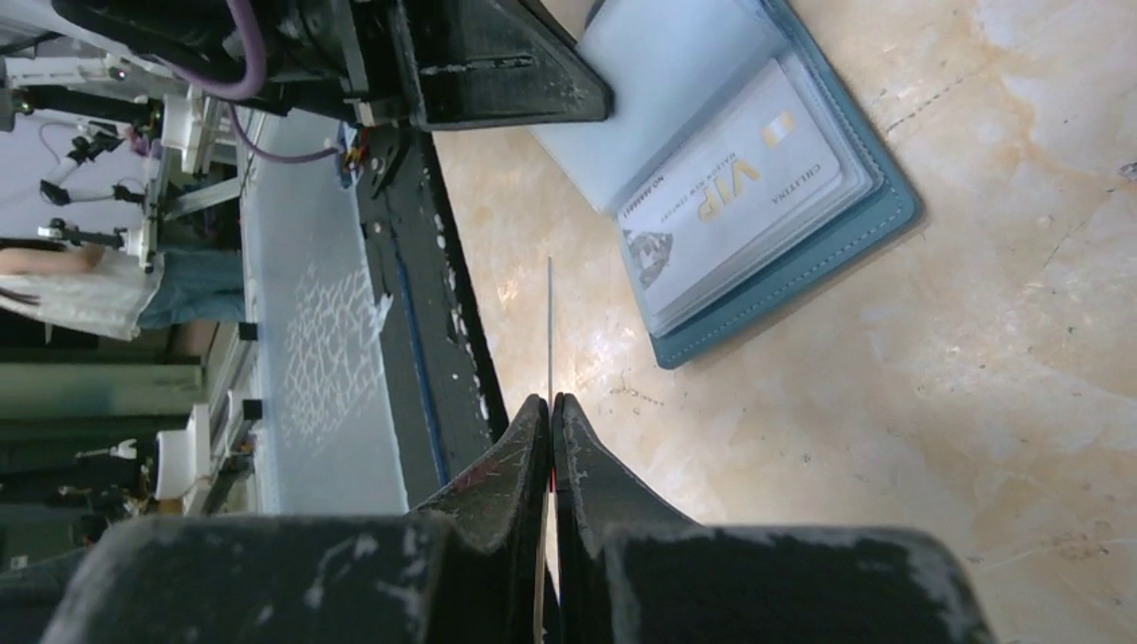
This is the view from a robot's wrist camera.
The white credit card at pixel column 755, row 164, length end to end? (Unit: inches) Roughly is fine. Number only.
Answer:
3
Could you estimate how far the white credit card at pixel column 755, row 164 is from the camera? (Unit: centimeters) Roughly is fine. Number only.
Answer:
20
